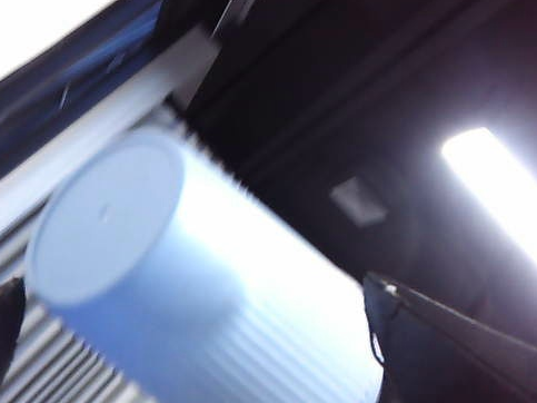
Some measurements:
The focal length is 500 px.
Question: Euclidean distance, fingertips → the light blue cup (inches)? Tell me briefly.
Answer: The light blue cup is located 0.5 in from the end effector's fingertips.

